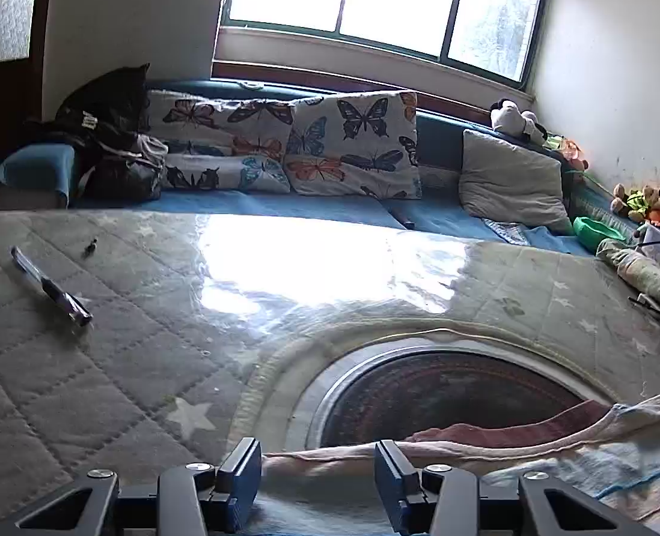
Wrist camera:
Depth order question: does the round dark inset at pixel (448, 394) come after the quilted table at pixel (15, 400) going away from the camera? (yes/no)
yes

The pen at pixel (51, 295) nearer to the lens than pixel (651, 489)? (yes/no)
no

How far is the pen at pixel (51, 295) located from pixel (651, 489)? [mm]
about 422 millimetres

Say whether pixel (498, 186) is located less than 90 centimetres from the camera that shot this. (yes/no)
no

